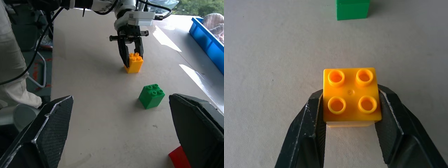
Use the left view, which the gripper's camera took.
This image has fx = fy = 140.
Q: Tell me the distance from the camera to the yellow cube at (134,62). Measure in millimeters.
A: About 306 millimetres
Q: If you measured straight from point (149,64) to the green cube at (151,96) with a ruler, what would you get? Measure in millimeters.
A: About 141 millimetres
Q: For this photo, is point (43,122) or the green cube at (151,96) closer to the camera?
A: Point (43,122)
Q: Need to know the nearer one: point (138,54) or point (96,158).
A: Point (96,158)
Q: Point (77,91) closer than 580 millimetres to the lens? True or false?
A: True
Q: Which lies at the greater depth: point (195,37) or point (149,64)?
A: Point (195,37)
Q: what's the real distance point (195,37) to the yellow cube at (134,62)
Measure in millimeters.
A: About 343 millimetres
